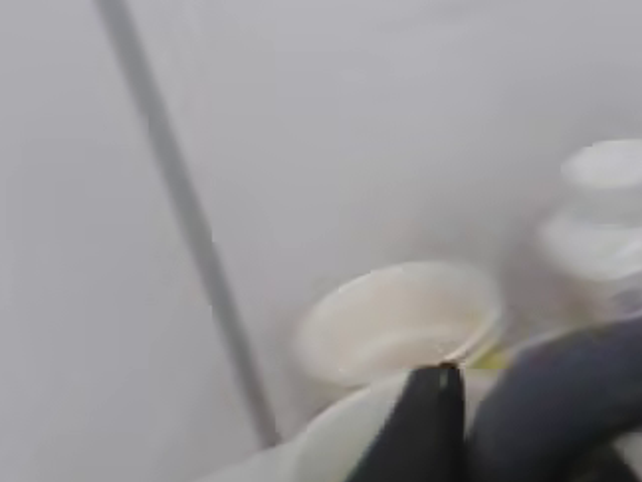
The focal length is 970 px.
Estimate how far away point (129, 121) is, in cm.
36.7
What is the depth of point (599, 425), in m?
0.092
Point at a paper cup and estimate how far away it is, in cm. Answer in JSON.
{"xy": [401, 318], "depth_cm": 37.4}
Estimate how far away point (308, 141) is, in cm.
40.0
